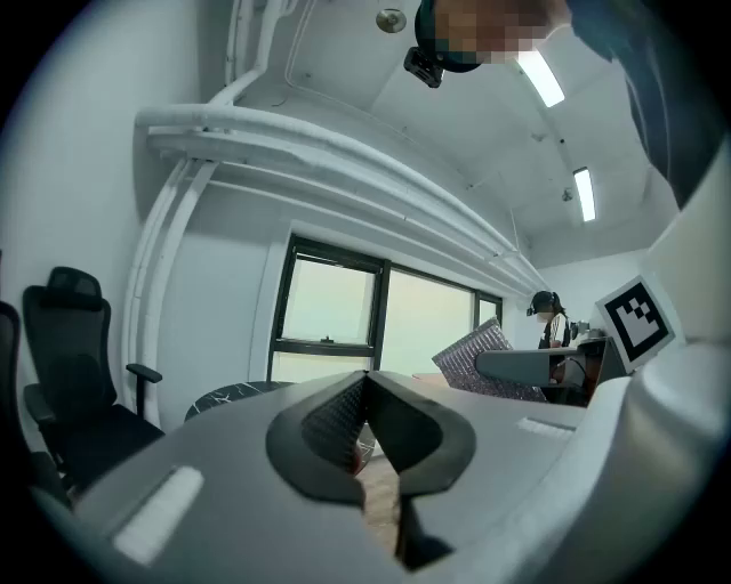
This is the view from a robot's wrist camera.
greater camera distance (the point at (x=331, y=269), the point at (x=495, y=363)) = point at (x=331, y=269)
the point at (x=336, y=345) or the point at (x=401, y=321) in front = point at (x=336, y=345)
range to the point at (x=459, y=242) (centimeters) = 150
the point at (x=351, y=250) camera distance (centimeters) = 156
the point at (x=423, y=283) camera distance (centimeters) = 196
